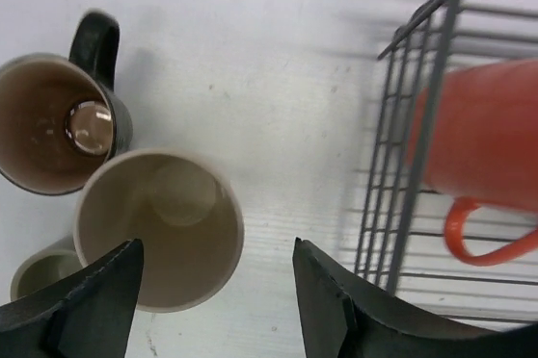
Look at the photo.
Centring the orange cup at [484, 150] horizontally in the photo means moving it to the left.
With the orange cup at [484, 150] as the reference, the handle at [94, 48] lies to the left in the picture.
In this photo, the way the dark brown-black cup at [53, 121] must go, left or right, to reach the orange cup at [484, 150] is right.
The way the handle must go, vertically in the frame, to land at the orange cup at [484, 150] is down.
